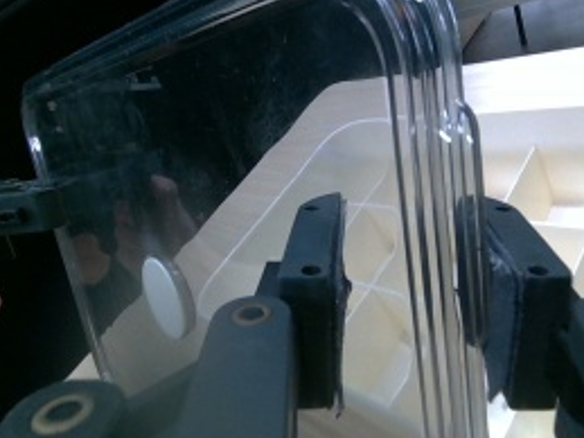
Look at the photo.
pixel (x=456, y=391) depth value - 8.9 centimetres
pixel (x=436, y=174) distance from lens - 8.4 centimetres
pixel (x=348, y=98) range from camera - 12.3 centimetres
